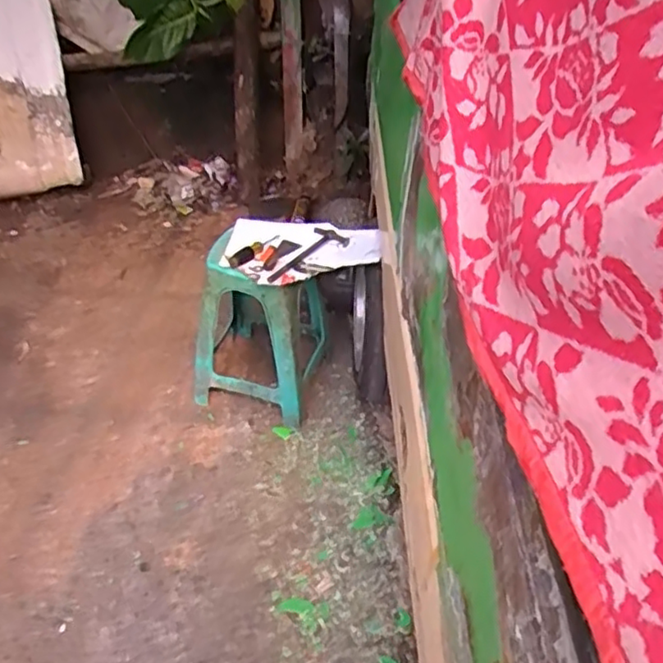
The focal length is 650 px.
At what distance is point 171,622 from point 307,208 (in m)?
1.550

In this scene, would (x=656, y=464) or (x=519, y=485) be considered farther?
(x=519, y=485)

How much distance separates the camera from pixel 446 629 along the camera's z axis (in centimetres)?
78.1

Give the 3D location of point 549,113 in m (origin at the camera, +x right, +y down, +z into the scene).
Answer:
(0.206, -0.206, 0.619)

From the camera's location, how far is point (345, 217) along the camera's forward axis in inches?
92.78

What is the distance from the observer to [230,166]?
8.708ft

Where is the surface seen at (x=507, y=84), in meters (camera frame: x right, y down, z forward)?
(0.199, -0.279, 0.741)

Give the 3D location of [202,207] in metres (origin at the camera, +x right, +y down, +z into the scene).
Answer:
(-0.530, -0.510, 2.686)

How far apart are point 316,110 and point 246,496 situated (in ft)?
5.308

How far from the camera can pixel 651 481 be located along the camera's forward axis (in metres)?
0.393

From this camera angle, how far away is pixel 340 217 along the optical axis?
2.357m

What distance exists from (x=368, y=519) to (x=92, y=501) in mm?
685

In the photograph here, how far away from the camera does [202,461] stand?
5.624 ft

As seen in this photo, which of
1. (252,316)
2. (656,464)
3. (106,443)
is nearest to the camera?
(656,464)

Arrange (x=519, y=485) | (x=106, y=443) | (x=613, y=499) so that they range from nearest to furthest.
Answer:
(x=613, y=499) → (x=519, y=485) → (x=106, y=443)

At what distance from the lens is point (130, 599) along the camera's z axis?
1.433 m

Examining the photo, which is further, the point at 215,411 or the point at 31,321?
the point at 31,321

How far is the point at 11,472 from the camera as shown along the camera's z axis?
5.474ft

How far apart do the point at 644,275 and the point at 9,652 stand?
1.452 metres

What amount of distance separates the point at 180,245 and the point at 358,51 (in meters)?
0.970

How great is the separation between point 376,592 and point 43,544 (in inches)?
30.93

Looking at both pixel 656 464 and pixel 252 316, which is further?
pixel 252 316

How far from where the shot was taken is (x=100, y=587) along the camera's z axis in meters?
1.460
